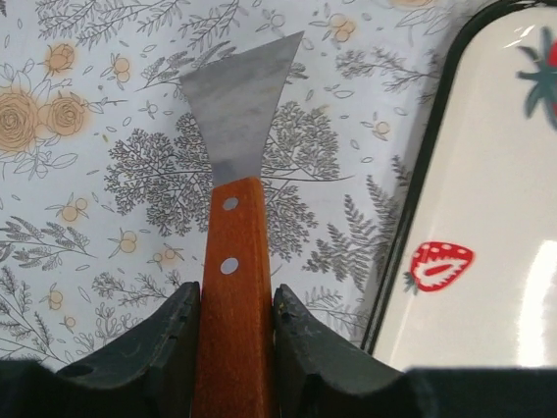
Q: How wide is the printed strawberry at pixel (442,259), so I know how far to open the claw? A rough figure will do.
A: 3 centimeters
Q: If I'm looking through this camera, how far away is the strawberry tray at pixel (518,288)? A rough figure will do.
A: 25 centimeters
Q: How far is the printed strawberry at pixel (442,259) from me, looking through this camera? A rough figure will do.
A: 25 centimeters
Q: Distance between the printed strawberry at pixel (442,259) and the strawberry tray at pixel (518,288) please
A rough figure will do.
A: 5 centimeters
